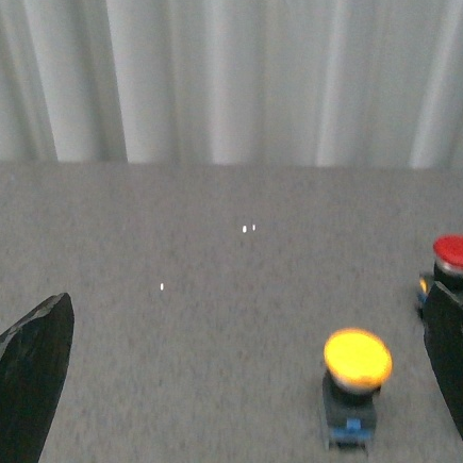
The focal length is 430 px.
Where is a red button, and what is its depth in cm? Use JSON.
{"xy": [459, 262], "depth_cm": 31.8}
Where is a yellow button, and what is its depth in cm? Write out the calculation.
Location: (356, 379)
Endpoints: (324, 360), (392, 360)
Size in pixels = 392 - 324 = 68 px
Real size: about 3.9 cm
Distance from the camera = focal length * real size / size in pixels = 430 * 3.9 / 68 = 24.7 cm
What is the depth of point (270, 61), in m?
0.61
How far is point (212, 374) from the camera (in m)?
0.33
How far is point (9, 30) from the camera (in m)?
0.65
